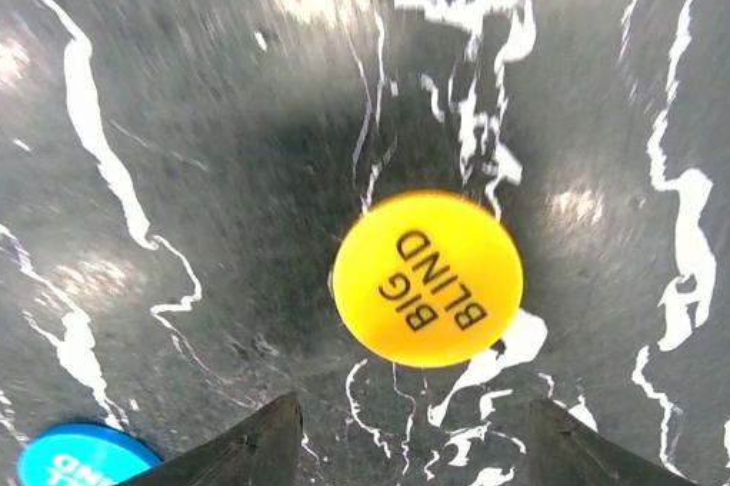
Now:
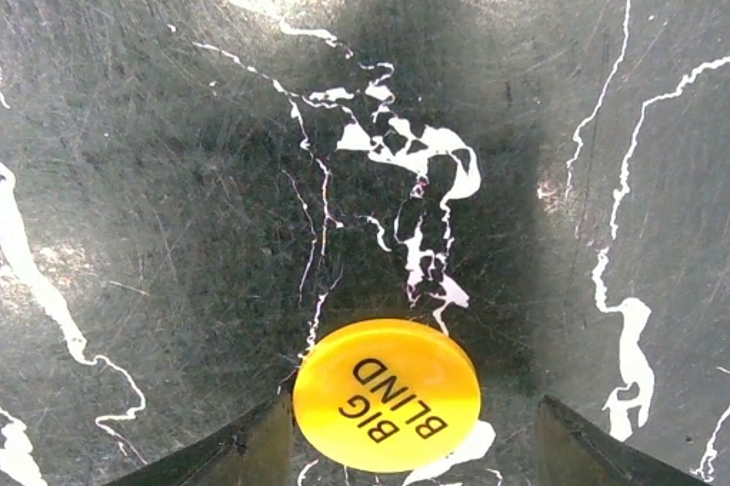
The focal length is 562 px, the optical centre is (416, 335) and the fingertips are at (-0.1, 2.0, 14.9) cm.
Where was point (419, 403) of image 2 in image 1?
[460, 286]
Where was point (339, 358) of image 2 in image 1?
[383, 229]
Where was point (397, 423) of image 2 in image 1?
[436, 309]
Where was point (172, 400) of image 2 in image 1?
[225, 289]
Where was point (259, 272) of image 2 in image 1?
[314, 142]
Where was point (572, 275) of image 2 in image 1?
[627, 145]
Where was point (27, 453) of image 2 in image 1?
[89, 349]
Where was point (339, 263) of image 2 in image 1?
[392, 132]
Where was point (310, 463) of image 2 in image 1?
[359, 364]
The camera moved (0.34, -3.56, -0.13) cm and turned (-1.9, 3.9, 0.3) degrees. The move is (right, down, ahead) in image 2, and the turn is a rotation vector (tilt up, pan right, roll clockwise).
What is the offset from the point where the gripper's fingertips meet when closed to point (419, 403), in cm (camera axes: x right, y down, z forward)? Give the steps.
In image 1: (460, 286)
Lens distortion: small
Corrected for the turn = (460, 286) rotated by (1.9, -3.9, -0.3) degrees = (421, 267)
Disparity in y = 267 − 403 = -136 px
Pixels from centre = 267 − 335 = -68 px
Depth = (focal length × move down − pixels from centre × move ahead) ÷ disparity = (562 × (-3.56) − (-68) × (-0.13)) ÷ (-136) = (-2000.72 − 8.84) ÷ (-136) = -2009.56 ÷ (-136) = 14.8 cm
Right of the camera = (x − centre x) × depth ÷ focal length = (419 − 416) × 14.8 ÷ 562 = 0.1 cm
Down from the camera = (y − centre y) × depth ÷ focal length = (403 − 335) × 14.8 ÷ 562 = 1.8 cm
Offset = (right, down, depth) − fingertips = (0.1, 1.8, 14.8) − (-0.1, 2.0, 14.9) = (0.2, -0.2, -0.1) cm
Between the fingers? yes
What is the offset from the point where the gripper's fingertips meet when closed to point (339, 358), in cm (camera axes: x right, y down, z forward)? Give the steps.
In image 1: (383, 229)
Lens distortion: small
Corrected for the turn = (383, 229) rotated by (1.9, -3.9, -0.3) degrees = (343, 209)
Disparity in y = 209 − 358 = -149 px
Pixels from centre = 209 − 335 = -126 px
Depth = (focal length × move down − pixels from centre × move ahead) ÷ disparity = (562 × (-3.56) − (-126) × (-0.13)) ÷ (-149) = (-2000.72 − 16.38) ÷ (-149) = -2017.1 ÷ (-149) = 13.5 cm
Right of the camera = (x − centre x) × depth ÷ focal length = (339 − 416) × 13.5 ÷ 562 = -1.8 cm
Down from the camera = (y − centre y) × depth ÷ focal length = (358 − 335) × 13.5 ÷ 562 = 0.6 cm
Offset = (right, down, depth) − fingertips = (-1.8, 0.6, 13.5) − (-0.1, 2.0, 14.9) = (-1.7, -1.4, -1.4) cm
Between the fingers? no
